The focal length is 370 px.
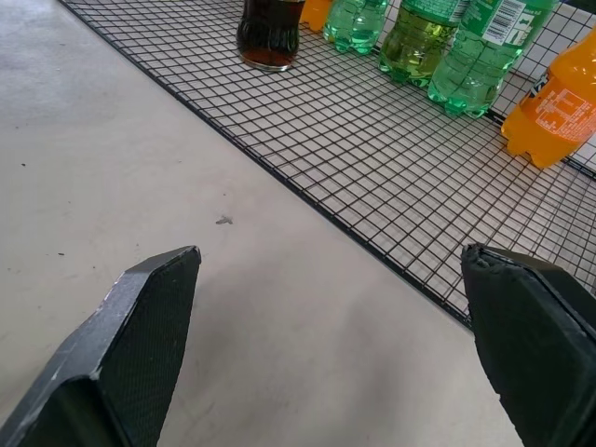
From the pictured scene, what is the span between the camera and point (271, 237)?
7.13 inches

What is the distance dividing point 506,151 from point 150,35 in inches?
13.12

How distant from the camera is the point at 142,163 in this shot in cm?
19.6

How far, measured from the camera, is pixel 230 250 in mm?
168

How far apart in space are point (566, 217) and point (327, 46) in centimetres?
27.9

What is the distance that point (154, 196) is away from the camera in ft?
0.594

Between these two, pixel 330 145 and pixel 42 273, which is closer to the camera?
pixel 42 273

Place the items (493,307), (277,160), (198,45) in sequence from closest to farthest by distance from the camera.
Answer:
(493,307), (277,160), (198,45)

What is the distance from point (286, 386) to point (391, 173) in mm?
173

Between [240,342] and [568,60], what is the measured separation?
319mm

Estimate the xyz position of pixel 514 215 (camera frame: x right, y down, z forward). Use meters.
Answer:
(0.160, -0.007, 0.266)

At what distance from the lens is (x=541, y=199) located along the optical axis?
294 mm

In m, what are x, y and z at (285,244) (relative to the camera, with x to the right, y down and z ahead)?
(-0.004, 0.010, 0.180)

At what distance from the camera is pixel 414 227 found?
8.67 inches

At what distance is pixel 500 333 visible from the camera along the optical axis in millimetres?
79

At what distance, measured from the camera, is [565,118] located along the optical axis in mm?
284

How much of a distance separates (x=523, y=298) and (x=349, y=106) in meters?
0.270

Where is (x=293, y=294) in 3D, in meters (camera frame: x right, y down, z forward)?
(0.000, 0.030, 0.159)

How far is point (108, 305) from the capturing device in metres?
0.067

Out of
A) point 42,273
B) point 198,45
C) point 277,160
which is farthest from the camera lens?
point 198,45

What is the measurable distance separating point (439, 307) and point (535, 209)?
0.163 meters

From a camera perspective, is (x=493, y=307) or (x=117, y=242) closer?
(x=493, y=307)
